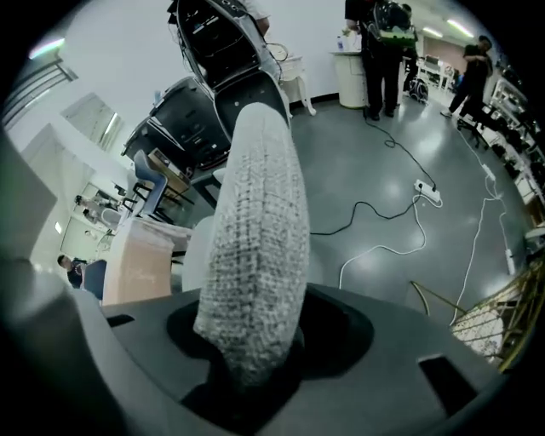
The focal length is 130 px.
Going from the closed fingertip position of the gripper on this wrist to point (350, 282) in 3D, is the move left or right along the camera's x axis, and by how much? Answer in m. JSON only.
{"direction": "right", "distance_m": 0.451}

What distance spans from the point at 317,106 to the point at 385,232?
185.6 centimetres

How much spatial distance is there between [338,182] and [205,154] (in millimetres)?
1494

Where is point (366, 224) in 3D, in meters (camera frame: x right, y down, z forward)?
(0.595, 0.016, 0.680)

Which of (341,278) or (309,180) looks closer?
(341,278)

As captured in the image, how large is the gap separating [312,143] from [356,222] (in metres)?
0.87

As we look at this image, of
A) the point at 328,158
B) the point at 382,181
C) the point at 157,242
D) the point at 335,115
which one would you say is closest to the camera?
the point at 157,242

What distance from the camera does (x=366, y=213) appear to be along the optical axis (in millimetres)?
702

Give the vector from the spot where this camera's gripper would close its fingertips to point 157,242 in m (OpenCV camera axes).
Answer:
(-0.631, 0.063, 0.484)

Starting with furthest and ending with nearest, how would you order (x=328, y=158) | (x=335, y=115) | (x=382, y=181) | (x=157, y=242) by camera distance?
(x=335, y=115), (x=328, y=158), (x=382, y=181), (x=157, y=242)

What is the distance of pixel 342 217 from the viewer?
752mm

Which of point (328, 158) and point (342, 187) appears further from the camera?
point (328, 158)

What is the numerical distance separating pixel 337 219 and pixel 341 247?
0.593 feet

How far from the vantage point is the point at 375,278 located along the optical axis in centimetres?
55.4

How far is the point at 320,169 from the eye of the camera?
948 mm

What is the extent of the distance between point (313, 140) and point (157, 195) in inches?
63.71

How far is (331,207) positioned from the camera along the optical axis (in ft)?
2.64

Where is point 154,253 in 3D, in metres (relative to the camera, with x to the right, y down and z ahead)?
(-0.631, 0.173, 0.558)

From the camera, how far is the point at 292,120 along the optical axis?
1.39 meters

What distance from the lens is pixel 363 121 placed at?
3.295ft

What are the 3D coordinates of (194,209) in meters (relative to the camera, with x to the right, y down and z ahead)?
(-0.863, -0.147, 1.361)

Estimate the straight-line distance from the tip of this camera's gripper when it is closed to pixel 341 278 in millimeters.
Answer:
709

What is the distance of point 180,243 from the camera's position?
754mm

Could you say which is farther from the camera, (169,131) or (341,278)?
(169,131)

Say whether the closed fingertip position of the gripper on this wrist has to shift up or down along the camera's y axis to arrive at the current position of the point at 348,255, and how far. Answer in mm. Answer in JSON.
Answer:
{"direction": "down", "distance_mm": 143}

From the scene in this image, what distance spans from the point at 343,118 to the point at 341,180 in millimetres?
960

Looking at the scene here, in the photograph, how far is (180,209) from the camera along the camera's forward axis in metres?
1.48
